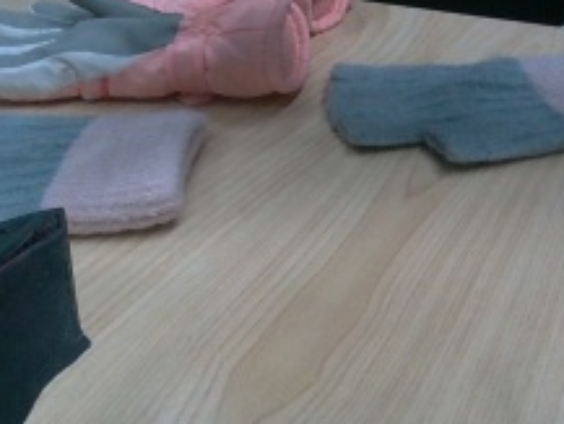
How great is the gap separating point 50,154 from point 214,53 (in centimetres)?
9.4

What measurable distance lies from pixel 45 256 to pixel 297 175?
17.1cm

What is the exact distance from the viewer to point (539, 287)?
184mm

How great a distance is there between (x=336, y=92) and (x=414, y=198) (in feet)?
0.304

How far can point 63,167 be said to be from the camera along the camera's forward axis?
23.1 centimetres

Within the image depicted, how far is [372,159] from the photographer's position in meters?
0.256

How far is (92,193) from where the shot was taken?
218 millimetres

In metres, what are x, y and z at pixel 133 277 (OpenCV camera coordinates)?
(-0.052, 0.023, 0.199)

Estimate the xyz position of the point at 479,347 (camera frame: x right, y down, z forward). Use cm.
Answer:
(5.8, 4.0, 16.5)

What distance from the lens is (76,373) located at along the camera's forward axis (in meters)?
0.165

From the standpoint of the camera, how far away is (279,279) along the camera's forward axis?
193 millimetres

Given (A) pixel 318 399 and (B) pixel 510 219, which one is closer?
(A) pixel 318 399

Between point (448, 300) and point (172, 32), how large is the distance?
0.671 ft

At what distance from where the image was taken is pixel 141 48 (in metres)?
0.299

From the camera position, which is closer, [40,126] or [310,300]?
[310,300]

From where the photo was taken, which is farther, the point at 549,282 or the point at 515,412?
the point at 549,282

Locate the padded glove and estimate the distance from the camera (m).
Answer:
(188, 22), 0.306 m

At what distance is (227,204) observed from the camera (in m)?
0.231
